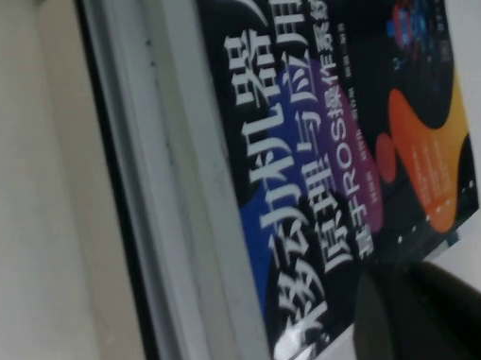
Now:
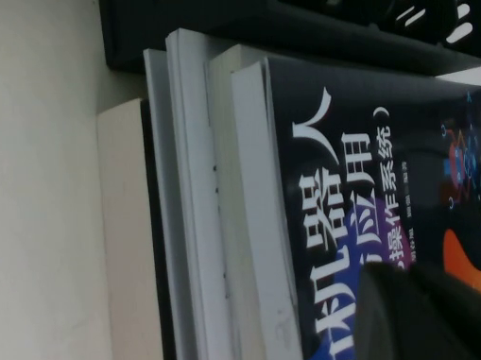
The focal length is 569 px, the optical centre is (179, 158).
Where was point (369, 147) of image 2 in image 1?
[301, 9]
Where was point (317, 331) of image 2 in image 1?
[252, 180]
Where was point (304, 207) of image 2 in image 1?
[231, 66]
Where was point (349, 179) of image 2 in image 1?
[279, 40]
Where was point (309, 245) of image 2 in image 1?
[239, 102]
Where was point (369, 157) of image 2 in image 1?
[300, 18]
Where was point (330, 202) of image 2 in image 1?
[259, 62]
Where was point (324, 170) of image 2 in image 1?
[251, 31]
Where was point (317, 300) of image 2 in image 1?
[250, 153]
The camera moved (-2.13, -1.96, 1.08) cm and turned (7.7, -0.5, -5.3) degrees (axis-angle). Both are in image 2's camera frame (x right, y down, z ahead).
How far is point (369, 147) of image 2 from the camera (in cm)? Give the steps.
In image 1: (301, 9)
Lens distortion: small
Without the rotation = (301, 9) rotated by (-7.7, 0.5, 5.3) degrees = (313, 100)
Disparity in x = 313 − 369 = -56 px
Pixels from centre = 313 − 179 = 134 px
Depth = (focal length × move right − pixels from centre × move ahead) ÷ disparity = (569 × (-2.13) − 134 × 1.08) ÷ (-56) = (-1211.97 − 144.72) ÷ (-56) = -1356.69 ÷ (-56) = 24.2 cm
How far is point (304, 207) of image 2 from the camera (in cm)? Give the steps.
In image 1: (231, 66)
Lens distortion: small
Without the rotation = (231, 66) rotated by (-7.7, 0.5, 5.3) degrees = (240, 148)
Disparity in x = 240 − 304 = -64 px
Pixels from centre = 240 − 179 = 61 px
Depth = (focal length × move right − pixels from centre × move ahead) ÷ disparity = (569 × (-2.13) − 61 × 1.08) ÷ (-64) = (-1211.97 − 65.88) ÷ (-64) = -1277.85 ÷ (-64) = 20.0 cm
